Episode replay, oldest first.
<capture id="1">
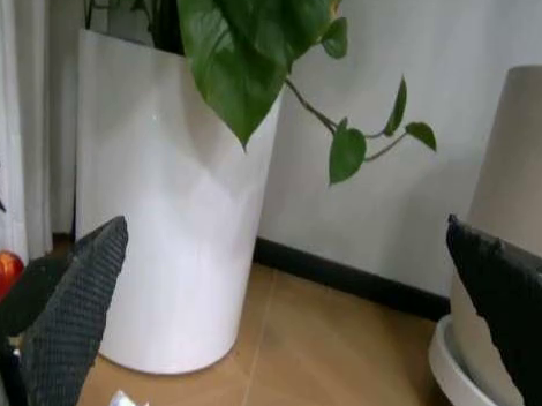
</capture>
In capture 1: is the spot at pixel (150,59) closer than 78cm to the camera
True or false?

True.

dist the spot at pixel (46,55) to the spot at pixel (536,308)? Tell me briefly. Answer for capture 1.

The distance is about 86.8cm.

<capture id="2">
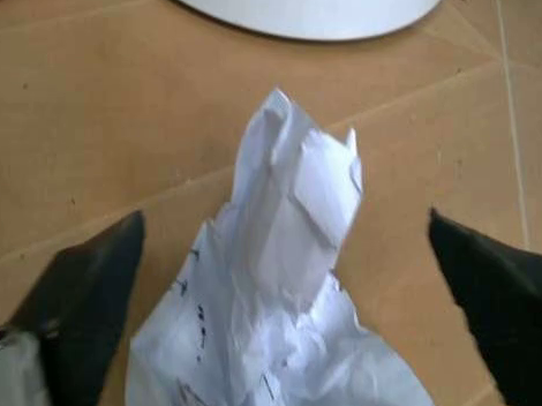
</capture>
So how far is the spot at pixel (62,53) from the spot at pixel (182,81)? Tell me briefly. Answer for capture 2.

Estimated: 8.3cm.

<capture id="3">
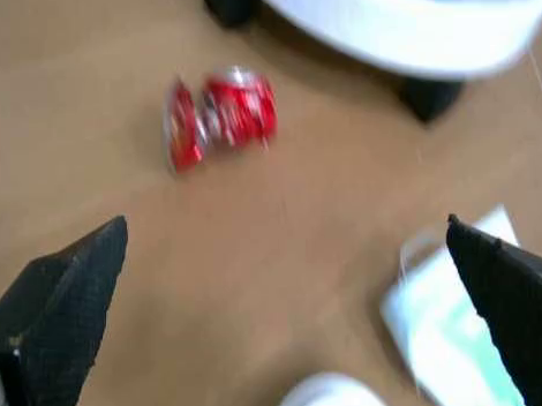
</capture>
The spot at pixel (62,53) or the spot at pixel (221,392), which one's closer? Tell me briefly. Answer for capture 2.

Looks like the spot at pixel (221,392).

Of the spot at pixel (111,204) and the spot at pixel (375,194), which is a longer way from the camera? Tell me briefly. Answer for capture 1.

I think the spot at pixel (375,194).

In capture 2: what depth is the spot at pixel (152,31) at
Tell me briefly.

Looks like 26.7cm.

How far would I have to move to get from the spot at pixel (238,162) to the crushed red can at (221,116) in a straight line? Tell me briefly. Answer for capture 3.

Around 4.0cm.

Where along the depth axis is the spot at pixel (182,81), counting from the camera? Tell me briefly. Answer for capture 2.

The camera is 24.7cm from the spot at pixel (182,81).

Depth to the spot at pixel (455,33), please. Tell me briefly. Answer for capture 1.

It's 95.6cm away.

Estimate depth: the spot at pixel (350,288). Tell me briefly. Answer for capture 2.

Approximately 19.6cm.

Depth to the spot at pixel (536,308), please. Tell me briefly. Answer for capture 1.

Close to 9.0cm.

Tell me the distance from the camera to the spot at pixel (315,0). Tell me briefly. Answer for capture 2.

Close to 25.8cm.

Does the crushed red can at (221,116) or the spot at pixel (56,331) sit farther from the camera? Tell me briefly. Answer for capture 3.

The crushed red can at (221,116) is more distant.

